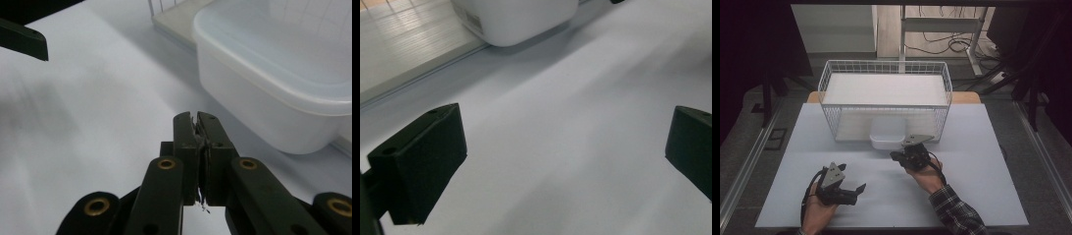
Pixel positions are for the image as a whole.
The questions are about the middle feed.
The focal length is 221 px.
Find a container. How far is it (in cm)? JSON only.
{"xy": [512, 16], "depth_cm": 19.2}
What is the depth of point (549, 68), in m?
0.22
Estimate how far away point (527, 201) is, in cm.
14.1
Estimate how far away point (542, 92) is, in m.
0.20
